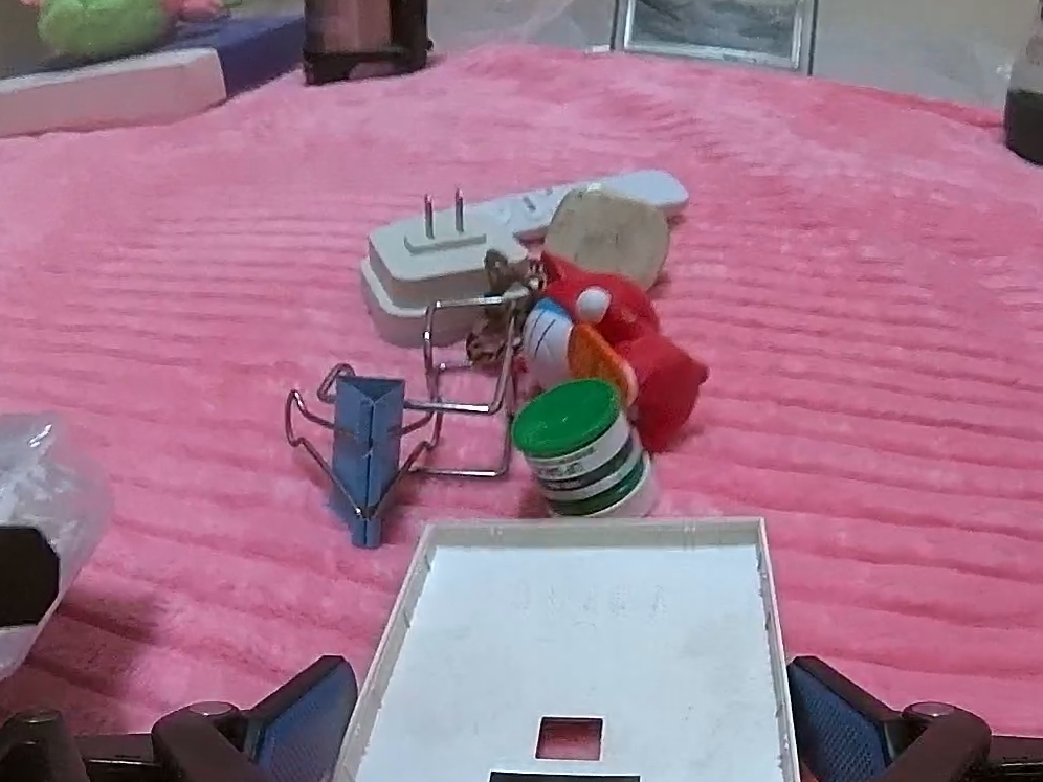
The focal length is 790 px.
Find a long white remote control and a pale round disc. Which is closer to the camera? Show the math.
Long white remote control: at (528, 207), depth: about 36.5 cm
Pale round disc: at (603, 230), depth: about 31.3 cm
Compare the depths: 31.3 < 36.5
Answer: pale round disc
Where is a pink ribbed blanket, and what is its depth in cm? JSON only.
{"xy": [988, 529], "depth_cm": 21.1}
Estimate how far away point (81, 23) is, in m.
0.583
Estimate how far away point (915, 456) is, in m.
0.238
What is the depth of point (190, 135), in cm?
54.1
